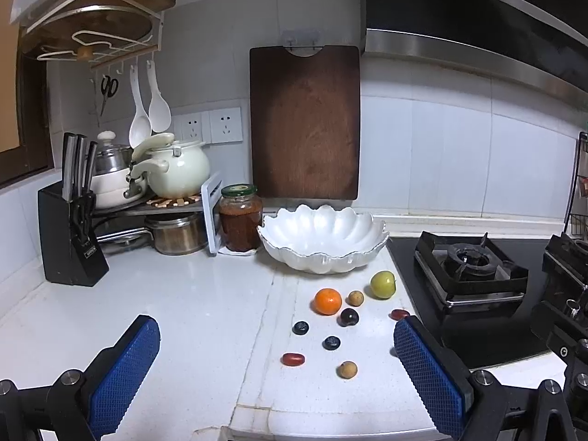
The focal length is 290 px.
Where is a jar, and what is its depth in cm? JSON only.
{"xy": [239, 218], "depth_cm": 62.7}
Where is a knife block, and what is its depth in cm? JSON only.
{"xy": [70, 241], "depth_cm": 48.4}
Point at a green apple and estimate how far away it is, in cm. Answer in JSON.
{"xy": [383, 284], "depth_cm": 45.7}
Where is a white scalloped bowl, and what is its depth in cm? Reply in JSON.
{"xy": [323, 241], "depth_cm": 69.1}
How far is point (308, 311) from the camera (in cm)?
46.0
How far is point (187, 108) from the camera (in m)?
0.694
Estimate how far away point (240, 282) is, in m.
0.551
